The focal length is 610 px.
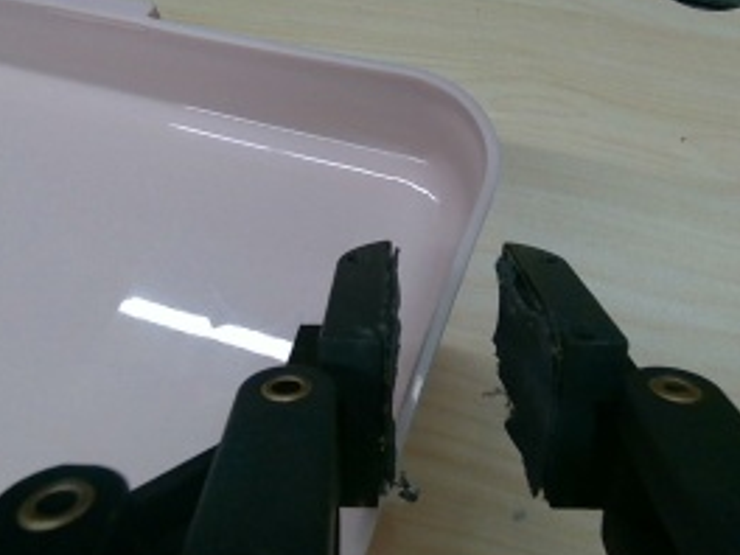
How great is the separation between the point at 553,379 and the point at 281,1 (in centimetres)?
25.1

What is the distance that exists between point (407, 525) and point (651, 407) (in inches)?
5.62

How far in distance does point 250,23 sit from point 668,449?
265mm

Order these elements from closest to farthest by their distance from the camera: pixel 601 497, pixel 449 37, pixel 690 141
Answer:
pixel 601 497 < pixel 690 141 < pixel 449 37

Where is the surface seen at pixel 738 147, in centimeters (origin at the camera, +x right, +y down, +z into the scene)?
(13.5, -4.8, 21.5)

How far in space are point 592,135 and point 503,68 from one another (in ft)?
0.154

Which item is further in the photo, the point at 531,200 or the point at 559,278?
the point at 531,200

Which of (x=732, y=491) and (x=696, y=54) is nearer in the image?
(x=732, y=491)

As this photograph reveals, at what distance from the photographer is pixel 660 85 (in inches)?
8.99

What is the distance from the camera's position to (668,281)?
20.4 cm

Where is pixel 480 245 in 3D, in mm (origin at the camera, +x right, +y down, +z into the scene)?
(41, -12, 221)

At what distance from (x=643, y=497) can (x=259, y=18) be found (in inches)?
10.46

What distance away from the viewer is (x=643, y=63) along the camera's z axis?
0.763ft

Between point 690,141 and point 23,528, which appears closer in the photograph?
point 23,528

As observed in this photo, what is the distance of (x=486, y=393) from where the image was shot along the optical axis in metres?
0.203

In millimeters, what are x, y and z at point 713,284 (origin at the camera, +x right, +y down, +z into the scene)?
(116, 2, 201)

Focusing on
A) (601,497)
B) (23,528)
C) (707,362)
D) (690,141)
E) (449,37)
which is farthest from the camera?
(449,37)

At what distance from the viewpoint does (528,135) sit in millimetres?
231

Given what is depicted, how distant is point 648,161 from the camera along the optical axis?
21.9cm

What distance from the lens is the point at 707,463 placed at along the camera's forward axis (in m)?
0.059

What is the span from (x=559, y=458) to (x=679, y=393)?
1.7cm

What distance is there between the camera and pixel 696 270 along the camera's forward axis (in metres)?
0.203

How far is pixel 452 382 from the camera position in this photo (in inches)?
8.09
